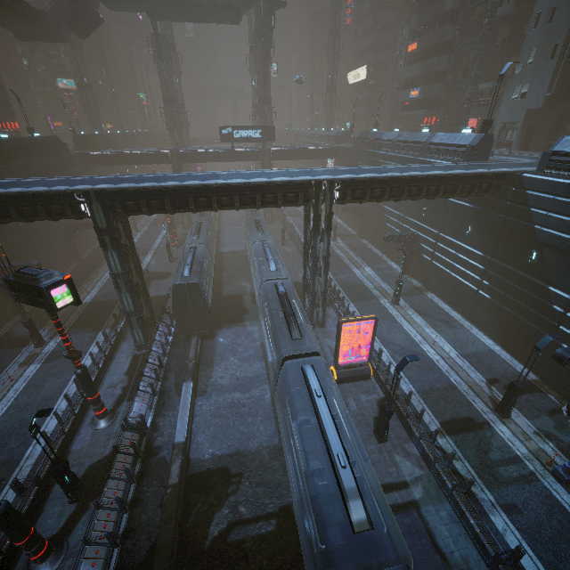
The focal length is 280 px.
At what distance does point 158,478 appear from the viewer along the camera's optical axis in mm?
14547

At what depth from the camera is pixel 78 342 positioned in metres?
22.6

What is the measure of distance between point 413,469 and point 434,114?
47.4 meters

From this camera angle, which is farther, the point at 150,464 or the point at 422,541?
the point at 150,464

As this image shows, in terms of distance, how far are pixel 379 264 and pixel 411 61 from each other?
33.6 m

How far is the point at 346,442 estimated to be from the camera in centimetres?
1296

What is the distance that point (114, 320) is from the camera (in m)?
25.2

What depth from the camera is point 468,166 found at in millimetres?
20516

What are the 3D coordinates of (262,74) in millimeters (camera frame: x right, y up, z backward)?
(-3750, 34782, -47062)

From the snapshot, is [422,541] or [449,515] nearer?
[422,541]

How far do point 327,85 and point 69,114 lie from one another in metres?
63.4

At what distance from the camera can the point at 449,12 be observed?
3538 centimetres

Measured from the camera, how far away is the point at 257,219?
33719 millimetres

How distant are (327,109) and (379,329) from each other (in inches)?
2177

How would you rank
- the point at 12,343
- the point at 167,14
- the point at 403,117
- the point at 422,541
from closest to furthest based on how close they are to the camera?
the point at 422,541, the point at 12,343, the point at 167,14, the point at 403,117

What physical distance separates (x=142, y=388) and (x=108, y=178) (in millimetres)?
13191

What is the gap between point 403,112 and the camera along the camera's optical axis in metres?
45.9

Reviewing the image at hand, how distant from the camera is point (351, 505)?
8250mm

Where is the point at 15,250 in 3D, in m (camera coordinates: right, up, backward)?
(-25.26, 3.21, -26.72)

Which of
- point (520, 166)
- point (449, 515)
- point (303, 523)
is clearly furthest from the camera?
point (520, 166)

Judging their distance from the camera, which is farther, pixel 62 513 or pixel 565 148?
pixel 565 148

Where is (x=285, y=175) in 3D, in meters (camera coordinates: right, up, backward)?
(0.03, 6.98, -18.08)

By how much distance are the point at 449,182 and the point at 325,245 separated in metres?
9.22
